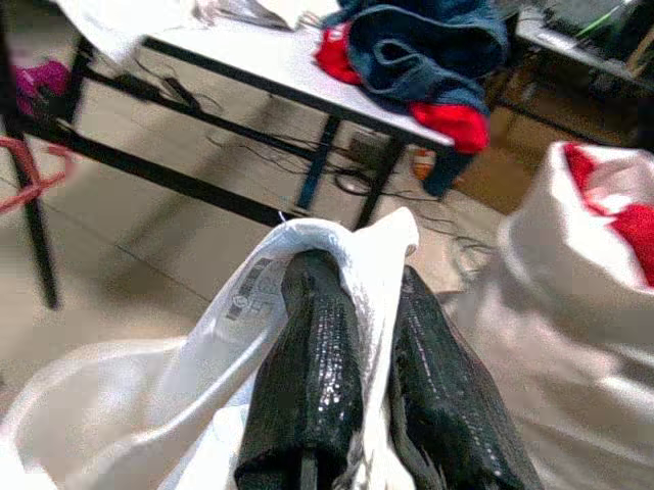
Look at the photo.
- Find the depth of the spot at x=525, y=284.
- About 48.6 cm
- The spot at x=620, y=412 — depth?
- About 41.2 cm
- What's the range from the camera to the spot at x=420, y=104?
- About 52.7 cm
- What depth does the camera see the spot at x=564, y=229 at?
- About 43.1 cm
